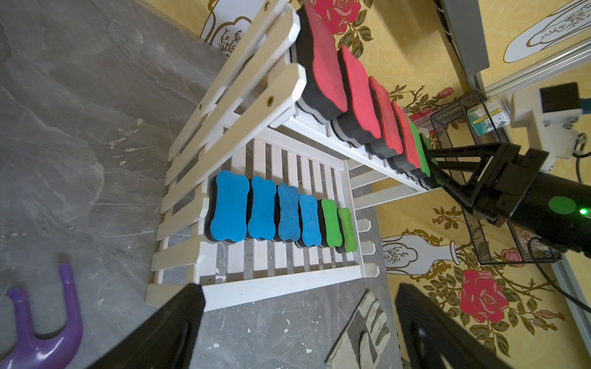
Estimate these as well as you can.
The purple garden fork @ (58, 356) appears at a camera distance of 20.2 centimeters.
Aligning the TCP with the purple garden fork @ (58, 356) requires a shift to the left.
